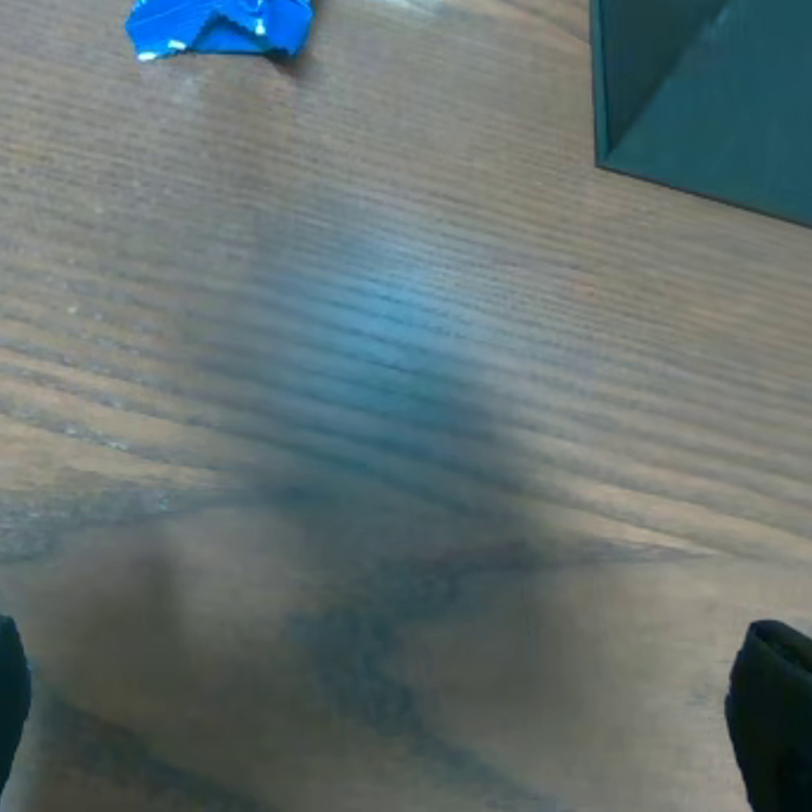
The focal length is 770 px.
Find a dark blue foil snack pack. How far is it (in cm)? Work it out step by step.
Position in the image: (216, 5)
Edge pixels: (133, 10), (311, 10)
Apparent size = 311 − 133 = 178 px
Real size ≈ 5.3 cm
Distance = focal length × real size ÷ apparent size = 770 × 5.3 ÷ 178 = 22.9 cm
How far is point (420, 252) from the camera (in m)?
0.223
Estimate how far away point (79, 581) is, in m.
0.165
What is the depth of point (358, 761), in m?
0.163
